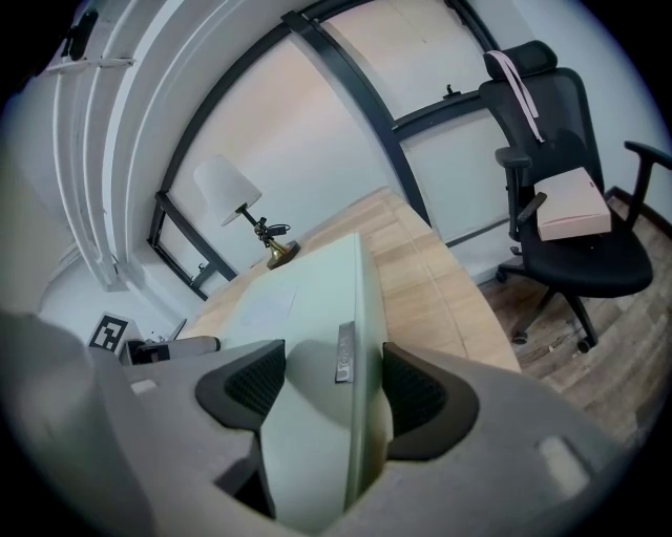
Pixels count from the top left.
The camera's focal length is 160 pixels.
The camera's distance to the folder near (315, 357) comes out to 4 in.
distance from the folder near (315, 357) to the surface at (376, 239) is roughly 9 in
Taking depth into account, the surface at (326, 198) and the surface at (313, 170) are 7 in apart.
